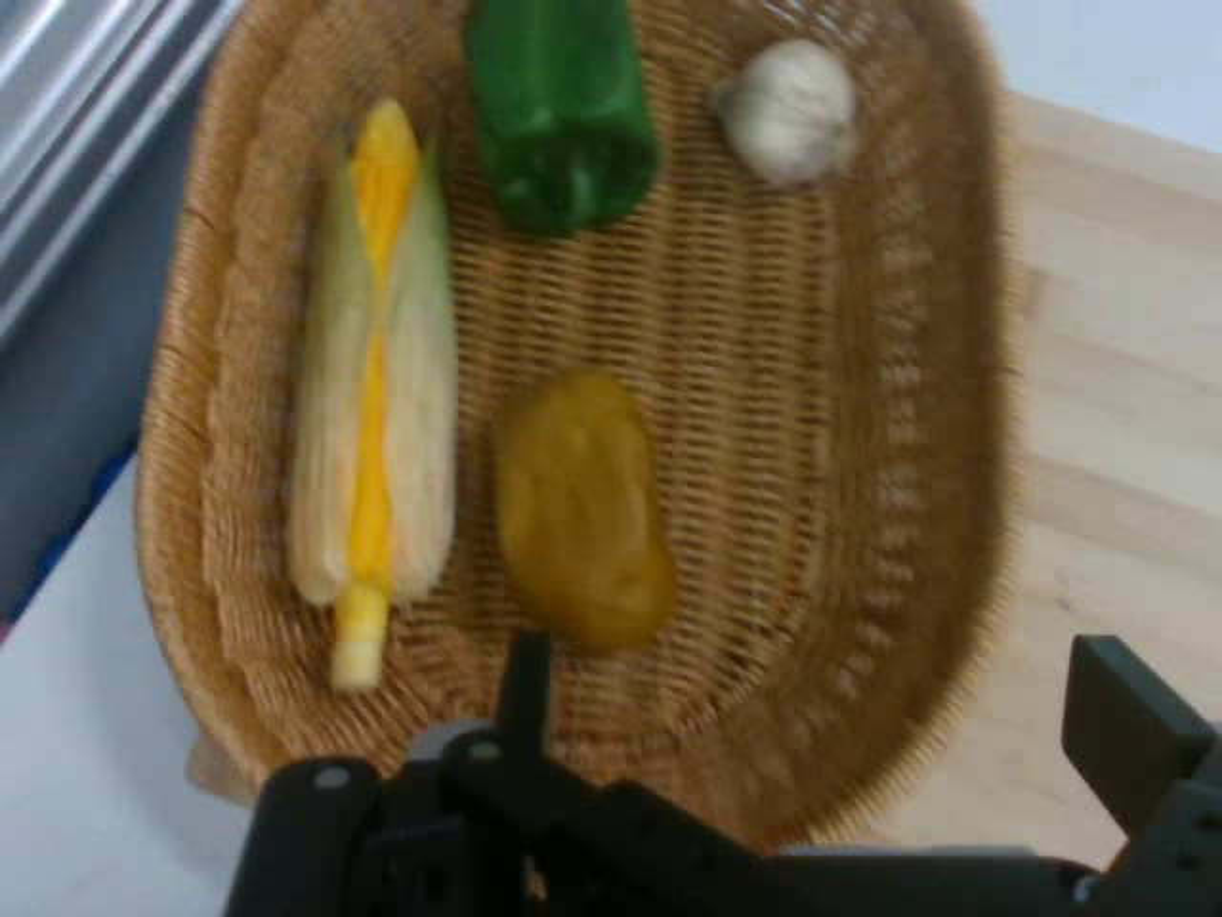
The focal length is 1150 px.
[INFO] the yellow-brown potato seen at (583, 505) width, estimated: 52 mm
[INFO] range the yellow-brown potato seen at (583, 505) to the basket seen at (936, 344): 128 mm
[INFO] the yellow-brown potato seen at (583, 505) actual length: 90 mm
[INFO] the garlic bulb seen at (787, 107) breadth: 48 mm
